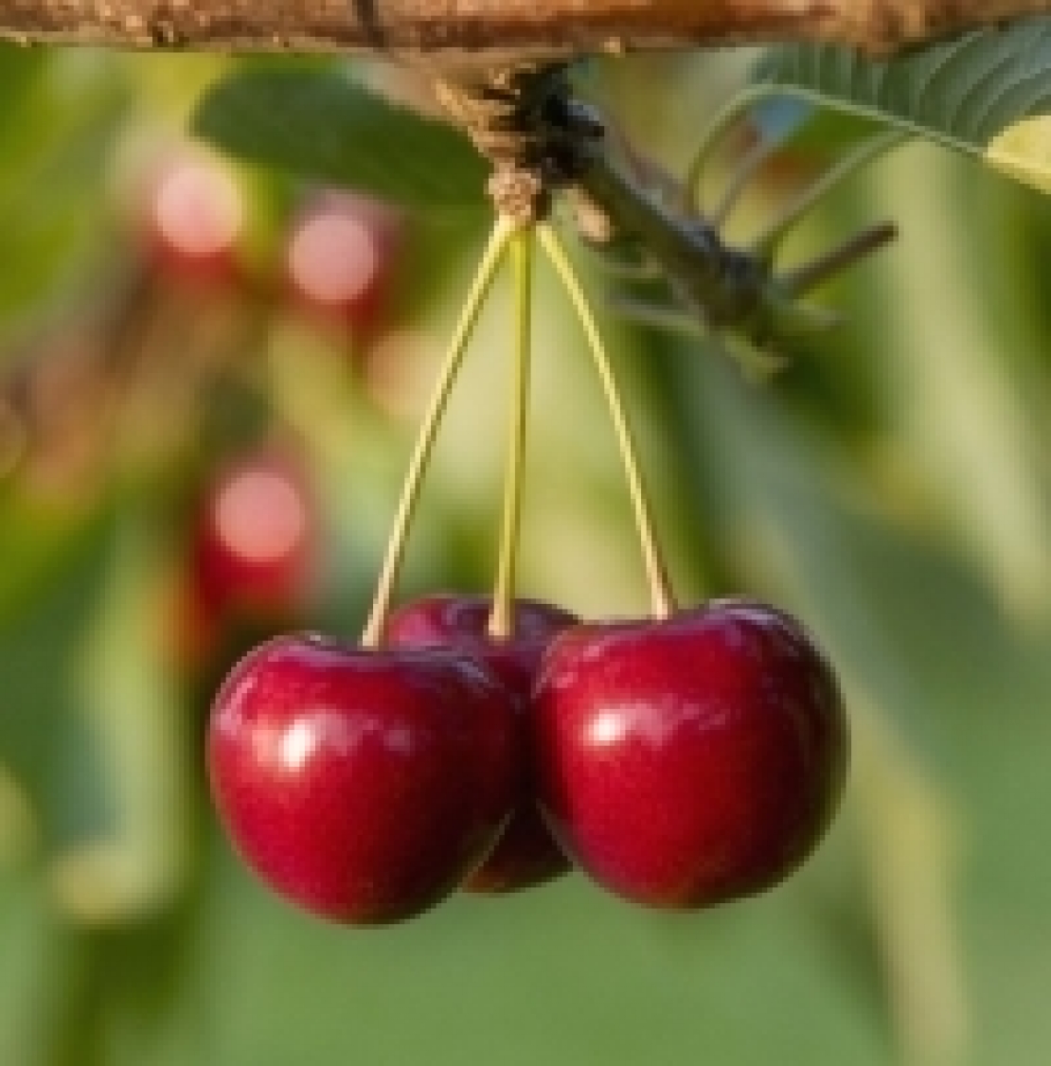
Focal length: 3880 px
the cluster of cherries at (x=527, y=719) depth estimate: 31 centimeters
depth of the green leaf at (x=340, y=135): 37 centimeters
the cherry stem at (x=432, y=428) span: 4 centimeters
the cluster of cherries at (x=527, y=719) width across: 5 centimeters
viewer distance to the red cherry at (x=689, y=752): 30 centimeters
